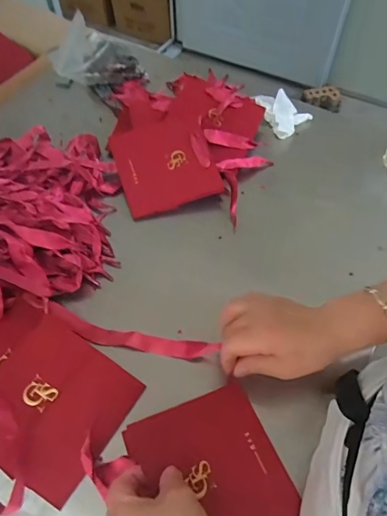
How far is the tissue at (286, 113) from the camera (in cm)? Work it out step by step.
Edges: (258, 95), (291, 136)
Actual size ≈ 9.0 cm
Size in pixels = sqrt((291 - 258)^2 + (136 - 95)^2) = 53 px
Focal length ≈ 390 px
Distance = focal length * actual size / size in pixels = 390 * 9.0 / 53 = 66.2 cm
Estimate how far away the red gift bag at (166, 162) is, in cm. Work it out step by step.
Edges: (124, 193), (214, 164)
Actual size ≈ 14.4 cm
Size in pixels = sqrt((214 - 124)^2 + (193 - 164)^2) = 95 px
Distance = focal length * actual size / size in pixels = 390 * 14.4 / 95 = 59.1 cm
